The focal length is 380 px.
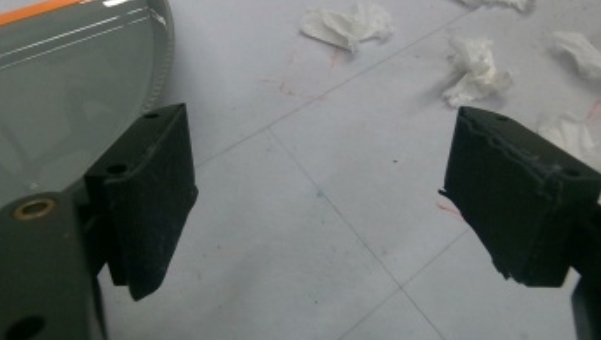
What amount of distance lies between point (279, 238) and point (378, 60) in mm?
114

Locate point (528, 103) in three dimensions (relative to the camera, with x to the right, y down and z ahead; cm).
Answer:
(11.9, -3.5, 19.7)

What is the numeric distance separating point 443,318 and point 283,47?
15.4 centimetres

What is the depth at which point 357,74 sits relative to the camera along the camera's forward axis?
202 millimetres

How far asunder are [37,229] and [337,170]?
125 mm

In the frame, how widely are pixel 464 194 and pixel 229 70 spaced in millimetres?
140

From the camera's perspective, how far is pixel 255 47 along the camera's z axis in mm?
207

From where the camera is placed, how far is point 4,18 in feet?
0.66

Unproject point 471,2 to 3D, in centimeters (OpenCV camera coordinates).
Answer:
(10.5, -10.3, 23.0)

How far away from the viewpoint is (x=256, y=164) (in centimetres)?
17.2

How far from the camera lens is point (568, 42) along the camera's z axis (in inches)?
8.07

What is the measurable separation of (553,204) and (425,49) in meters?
0.16

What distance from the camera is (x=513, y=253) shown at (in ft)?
0.28

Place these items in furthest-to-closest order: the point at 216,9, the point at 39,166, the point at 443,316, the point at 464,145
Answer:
the point at 216,9
the point at 39,166
the point at 443,316
the point at 464,145

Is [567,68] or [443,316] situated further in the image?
[567,68]

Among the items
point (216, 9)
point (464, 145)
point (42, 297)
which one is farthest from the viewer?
point (216, 9)

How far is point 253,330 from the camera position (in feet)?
0.46

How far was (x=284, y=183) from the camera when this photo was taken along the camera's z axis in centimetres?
16.9

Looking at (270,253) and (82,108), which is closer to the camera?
(270,253)

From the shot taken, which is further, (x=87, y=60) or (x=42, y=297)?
(x=87, y=60)

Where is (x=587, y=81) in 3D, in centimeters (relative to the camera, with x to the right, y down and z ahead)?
(15.7, -4.9, 20.6)

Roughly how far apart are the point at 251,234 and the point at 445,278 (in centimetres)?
8.0

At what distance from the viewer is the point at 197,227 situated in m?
0.16
